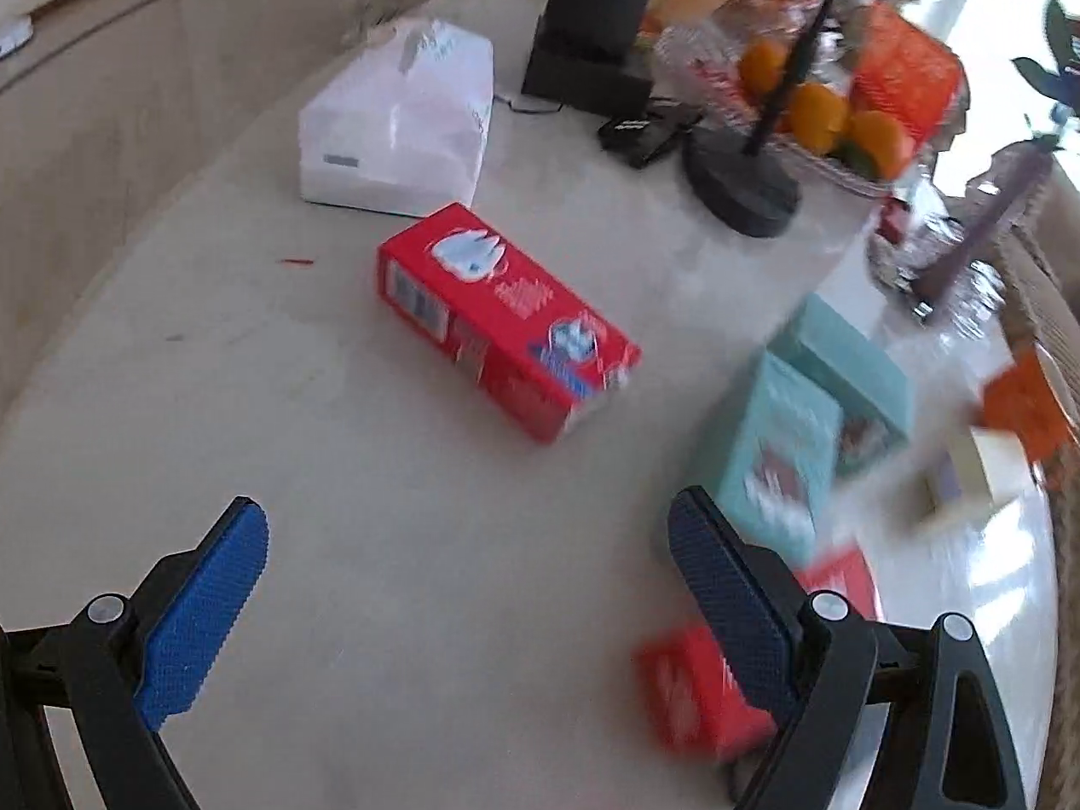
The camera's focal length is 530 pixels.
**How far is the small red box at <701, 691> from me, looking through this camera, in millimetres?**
127 mm

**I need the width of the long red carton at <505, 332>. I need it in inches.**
2.1 in

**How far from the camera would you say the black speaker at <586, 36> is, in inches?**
13.2 in

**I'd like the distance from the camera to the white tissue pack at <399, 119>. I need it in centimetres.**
22.9 cm

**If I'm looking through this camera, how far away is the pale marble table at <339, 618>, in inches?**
6.3 in

